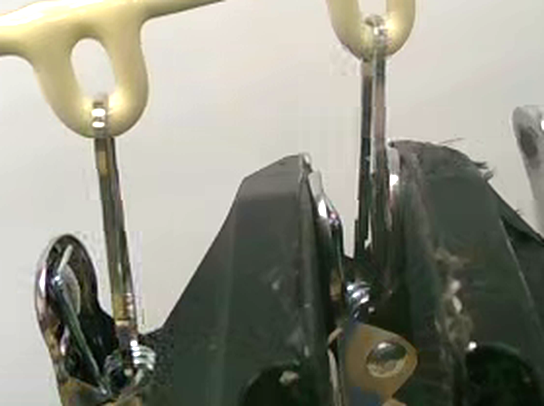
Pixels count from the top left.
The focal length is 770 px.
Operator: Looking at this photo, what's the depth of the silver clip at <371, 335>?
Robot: The depth is 10.0 centimetres.
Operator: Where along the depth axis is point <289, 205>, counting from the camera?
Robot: It's roughly 8.9 centimetres from the lens.
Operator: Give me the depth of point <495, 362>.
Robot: Depth: 6.6 centimetres.
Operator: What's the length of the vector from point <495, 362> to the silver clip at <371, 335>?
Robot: Looks like 3.5 centimetres.
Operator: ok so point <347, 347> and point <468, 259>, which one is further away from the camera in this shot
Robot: It's point <347, 347>.
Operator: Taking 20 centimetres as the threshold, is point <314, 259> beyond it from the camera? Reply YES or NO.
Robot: NO
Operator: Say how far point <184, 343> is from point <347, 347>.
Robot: Straight line: 3.5 centimetres.
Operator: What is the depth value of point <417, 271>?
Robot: Close to 7.6 centimetres.
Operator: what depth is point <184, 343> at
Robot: The depth is 7.2 centimetres.
